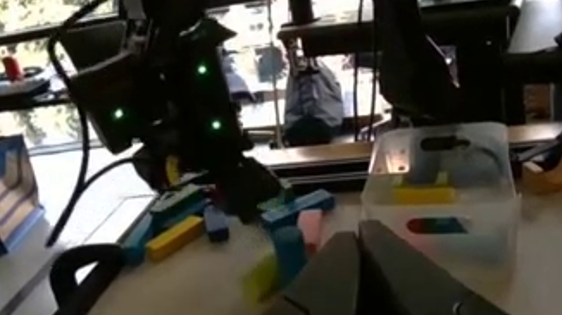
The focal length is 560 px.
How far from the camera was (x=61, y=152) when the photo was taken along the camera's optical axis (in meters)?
3.569

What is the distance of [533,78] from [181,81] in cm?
66.3

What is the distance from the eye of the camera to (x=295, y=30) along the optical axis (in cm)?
109.6

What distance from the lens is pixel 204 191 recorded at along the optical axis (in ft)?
2.437

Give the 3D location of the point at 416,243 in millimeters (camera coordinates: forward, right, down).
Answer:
(491, 119, 76)

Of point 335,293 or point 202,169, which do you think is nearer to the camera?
point 335,293

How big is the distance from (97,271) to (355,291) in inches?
23.27

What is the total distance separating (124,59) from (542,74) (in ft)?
2.338

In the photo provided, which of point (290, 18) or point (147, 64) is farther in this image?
point (290, 18)

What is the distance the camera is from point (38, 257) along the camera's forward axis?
8.494ft

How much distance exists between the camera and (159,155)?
0.519 m

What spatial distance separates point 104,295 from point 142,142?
0.191 metres

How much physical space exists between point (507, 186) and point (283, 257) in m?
0.238

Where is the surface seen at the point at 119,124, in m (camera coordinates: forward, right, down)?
(0.480, -0.138, -0.028)

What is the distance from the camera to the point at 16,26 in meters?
3.496

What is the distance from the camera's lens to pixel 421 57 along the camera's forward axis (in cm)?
61.8

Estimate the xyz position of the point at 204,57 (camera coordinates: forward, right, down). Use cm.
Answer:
(49.8, -6.8, -8.9)

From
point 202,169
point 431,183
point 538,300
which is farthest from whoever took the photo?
point 431,183

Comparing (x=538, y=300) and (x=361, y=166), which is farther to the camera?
(x=361, y=166)

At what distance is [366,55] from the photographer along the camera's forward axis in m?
1.074

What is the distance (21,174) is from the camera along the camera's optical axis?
2950mm

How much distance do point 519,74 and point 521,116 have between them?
0.307 feet

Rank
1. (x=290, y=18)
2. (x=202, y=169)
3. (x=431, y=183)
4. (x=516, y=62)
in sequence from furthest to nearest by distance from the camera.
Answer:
(x=290, y=18), (x=516, y=62), (x=431, y=183), (x=202, y=169)
